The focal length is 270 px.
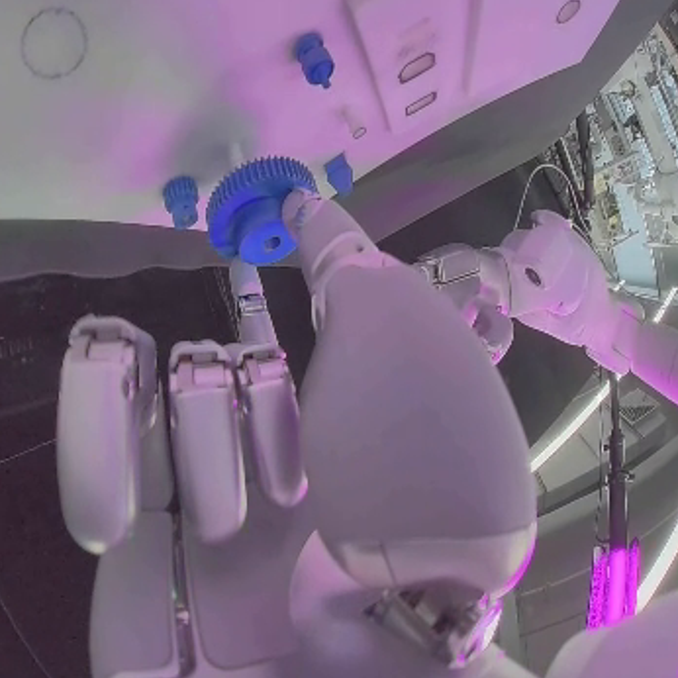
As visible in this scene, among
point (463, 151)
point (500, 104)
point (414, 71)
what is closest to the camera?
point (414, 71)

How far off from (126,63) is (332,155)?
161 mm

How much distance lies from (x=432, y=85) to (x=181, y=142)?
158 millimetres

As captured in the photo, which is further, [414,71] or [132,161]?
[414,71]

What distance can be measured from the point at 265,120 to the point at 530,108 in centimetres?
31.9

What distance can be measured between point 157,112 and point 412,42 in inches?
5.04

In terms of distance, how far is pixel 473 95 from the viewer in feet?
0.523

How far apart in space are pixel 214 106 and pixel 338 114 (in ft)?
0.270

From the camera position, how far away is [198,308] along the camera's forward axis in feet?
2.208

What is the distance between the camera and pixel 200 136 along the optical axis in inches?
4.25

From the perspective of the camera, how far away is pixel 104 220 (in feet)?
0.378

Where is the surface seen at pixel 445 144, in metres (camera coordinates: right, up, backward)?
(0.125, 0.173, -0.252)

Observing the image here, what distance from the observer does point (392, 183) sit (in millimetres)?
308

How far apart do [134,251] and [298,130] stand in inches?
6.03

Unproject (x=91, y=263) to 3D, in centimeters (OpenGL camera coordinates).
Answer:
(-18.8, 4.3, -14.0)

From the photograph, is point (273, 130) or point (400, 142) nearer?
point (273, 130)

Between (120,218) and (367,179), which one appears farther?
(367,179)

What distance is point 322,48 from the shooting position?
87 mm

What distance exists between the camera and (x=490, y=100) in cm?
18.6

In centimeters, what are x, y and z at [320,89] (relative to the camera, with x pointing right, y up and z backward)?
(-0.8, 11.0, -11.8)

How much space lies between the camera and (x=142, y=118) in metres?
0.077

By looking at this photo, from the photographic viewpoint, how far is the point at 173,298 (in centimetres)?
60.6

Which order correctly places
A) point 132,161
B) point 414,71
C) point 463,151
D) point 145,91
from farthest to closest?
point 463,151, point 414,71, point 132,161, point 145,91
